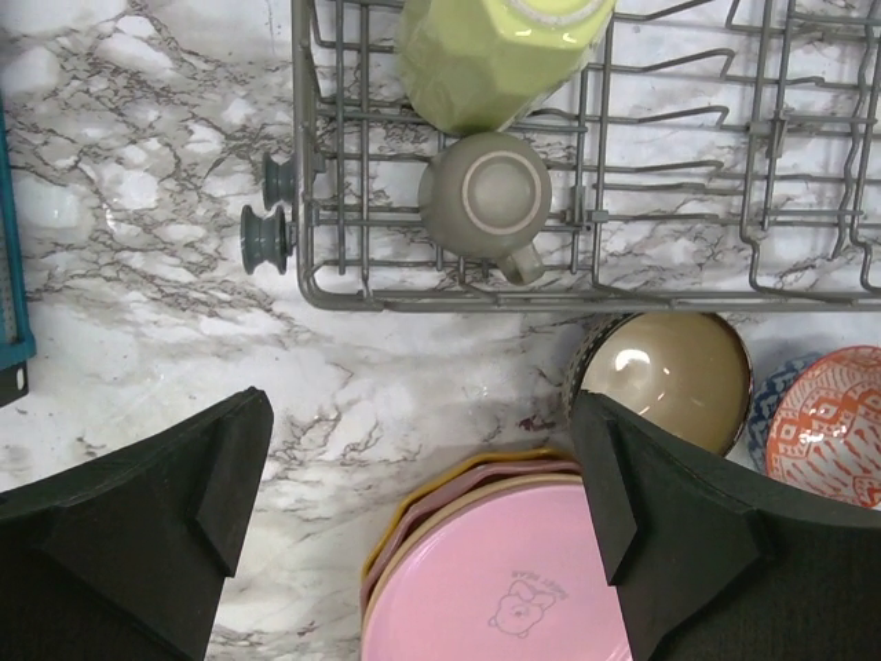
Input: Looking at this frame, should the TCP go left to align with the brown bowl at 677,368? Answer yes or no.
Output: No.
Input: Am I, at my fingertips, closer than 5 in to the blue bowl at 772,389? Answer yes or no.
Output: No.
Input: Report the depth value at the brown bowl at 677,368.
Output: 13.6 in.
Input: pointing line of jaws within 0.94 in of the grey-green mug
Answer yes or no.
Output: No.
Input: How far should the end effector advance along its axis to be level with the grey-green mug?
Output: 5.5 in.
